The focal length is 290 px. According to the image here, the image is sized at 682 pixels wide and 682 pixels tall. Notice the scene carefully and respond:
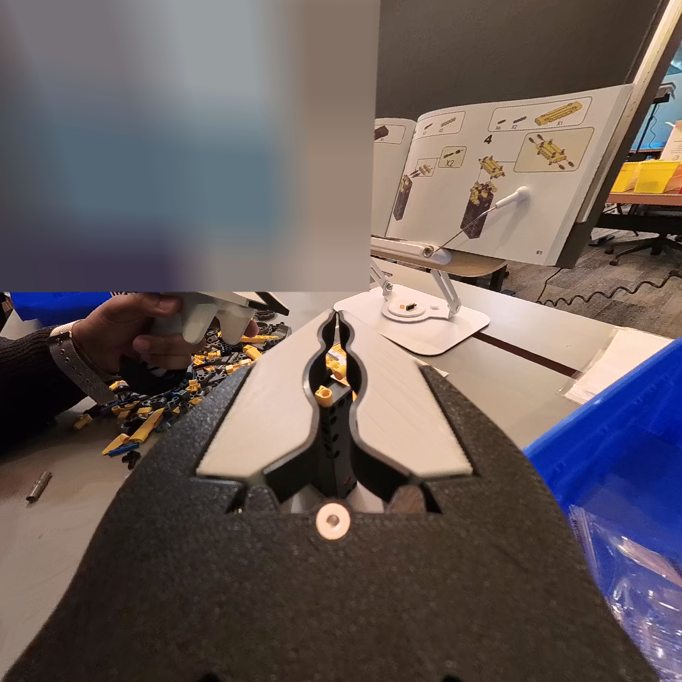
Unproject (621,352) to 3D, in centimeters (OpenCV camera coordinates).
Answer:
(35.5, 1.4, 36.3)

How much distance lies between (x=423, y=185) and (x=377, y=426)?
303 millimetres

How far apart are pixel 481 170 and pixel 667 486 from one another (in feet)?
0.975

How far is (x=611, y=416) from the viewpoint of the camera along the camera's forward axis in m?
0.180

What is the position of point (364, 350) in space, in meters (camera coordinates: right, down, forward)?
(0.009, 0.003, 0.105)

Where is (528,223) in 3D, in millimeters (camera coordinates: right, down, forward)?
(161, -101, 245)

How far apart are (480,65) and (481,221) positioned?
14.2 centimetres

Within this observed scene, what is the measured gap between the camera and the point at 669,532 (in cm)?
19.1

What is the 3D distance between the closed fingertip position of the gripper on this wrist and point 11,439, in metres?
0.367

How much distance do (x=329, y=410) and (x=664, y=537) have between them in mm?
238

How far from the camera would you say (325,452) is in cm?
19.0

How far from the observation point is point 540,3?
232 millimetres

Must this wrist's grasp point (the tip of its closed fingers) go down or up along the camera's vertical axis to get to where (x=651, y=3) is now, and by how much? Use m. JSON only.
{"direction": "up", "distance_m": 0.213}

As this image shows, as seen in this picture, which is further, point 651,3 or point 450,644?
point 651,3

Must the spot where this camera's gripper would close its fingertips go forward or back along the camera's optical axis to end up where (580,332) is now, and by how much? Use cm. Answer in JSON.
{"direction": "forward", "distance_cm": 25.5}

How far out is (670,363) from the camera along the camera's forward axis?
21.0 cm

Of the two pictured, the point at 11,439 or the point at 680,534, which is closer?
the point at 680,534

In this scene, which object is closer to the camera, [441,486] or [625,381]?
[441,486]

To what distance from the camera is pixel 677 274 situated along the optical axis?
7.664ft

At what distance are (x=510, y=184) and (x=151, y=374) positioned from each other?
0.374 m

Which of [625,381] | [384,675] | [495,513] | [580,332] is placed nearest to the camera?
[384,675]

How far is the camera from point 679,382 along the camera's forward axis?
0.775 feet

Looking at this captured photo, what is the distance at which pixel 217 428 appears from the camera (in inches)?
2.93

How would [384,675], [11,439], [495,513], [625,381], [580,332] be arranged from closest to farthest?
[384,675], [495,513], [625,381], [11,439], [580,332]

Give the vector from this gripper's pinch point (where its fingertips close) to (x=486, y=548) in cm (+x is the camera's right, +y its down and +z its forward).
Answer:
(2.5, 5.0, -10.4)

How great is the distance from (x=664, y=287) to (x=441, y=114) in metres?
3.014

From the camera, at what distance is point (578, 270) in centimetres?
255.0
